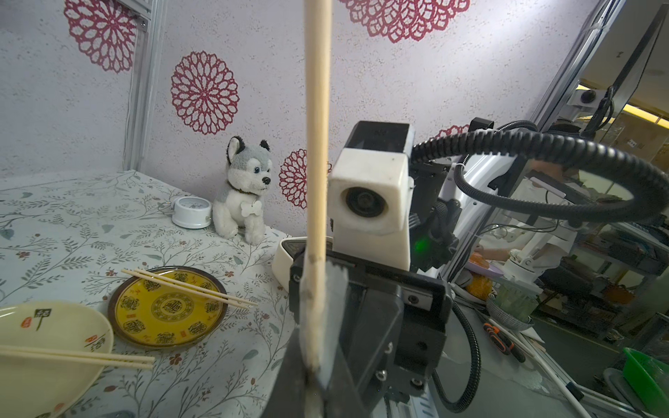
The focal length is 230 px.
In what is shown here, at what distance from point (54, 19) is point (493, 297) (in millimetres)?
1229

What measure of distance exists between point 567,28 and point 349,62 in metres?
0.501

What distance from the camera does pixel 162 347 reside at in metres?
0.292

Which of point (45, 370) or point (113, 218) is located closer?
point (45, 370)

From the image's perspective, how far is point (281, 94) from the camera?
64.3cm

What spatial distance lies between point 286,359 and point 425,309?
0.305 feet

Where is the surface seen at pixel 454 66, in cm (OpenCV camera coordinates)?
(33.9, -32.8, 58.2)

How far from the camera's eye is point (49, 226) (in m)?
0.399

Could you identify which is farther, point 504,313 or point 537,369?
point 504,313

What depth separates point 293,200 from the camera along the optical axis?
28.34 inches

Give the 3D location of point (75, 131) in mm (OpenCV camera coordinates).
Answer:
(-584, -169, 563)

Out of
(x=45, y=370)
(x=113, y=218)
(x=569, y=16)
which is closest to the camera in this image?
(x=45, y=370)

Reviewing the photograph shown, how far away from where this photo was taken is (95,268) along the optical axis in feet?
1.191

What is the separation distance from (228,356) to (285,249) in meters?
0.204

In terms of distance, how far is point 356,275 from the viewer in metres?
0.140

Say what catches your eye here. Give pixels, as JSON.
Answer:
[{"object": "packaging", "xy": [334, 286]}, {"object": "disposable chopsticks", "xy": [318, 144]}]

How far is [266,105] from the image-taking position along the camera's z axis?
0.654m

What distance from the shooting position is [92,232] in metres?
0.423
